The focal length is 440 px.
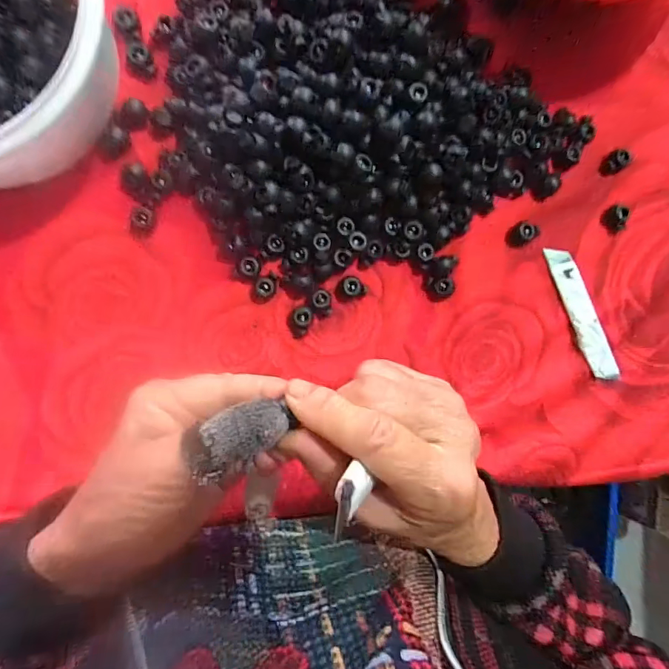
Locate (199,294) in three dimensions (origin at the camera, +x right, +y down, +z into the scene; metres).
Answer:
(-0.089, -0.026, 0.287)

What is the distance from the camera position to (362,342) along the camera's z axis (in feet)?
0.99

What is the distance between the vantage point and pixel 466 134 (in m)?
0.28

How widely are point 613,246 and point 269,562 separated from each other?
0.32 metres

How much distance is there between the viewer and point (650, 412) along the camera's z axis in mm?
328

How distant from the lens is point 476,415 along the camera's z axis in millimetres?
303

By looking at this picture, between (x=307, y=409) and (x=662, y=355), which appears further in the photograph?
(x=662, y=355)

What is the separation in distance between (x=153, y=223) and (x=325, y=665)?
259 millimetres

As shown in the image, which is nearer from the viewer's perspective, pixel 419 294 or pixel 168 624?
pixel 168 624

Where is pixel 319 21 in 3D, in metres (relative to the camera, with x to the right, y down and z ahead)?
(-0.009, -0.195, 0.272)

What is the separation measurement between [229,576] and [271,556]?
30mm

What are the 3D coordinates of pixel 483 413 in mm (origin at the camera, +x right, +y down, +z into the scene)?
(104, 55, 304)

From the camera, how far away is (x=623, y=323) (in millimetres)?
319

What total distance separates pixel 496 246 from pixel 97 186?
266mm

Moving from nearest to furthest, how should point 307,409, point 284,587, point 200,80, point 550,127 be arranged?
1. point 307,409
2. point 284,587
3. point 200,80
4. point 550,127

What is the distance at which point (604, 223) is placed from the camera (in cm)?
32.1

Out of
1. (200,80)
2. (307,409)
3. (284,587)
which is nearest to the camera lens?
(307,409)

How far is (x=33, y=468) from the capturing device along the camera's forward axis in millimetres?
268

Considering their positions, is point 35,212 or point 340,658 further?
point 35,212

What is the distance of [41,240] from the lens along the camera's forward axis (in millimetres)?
269

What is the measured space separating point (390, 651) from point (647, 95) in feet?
1.31

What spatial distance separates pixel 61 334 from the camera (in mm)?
274

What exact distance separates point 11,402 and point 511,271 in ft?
1.11
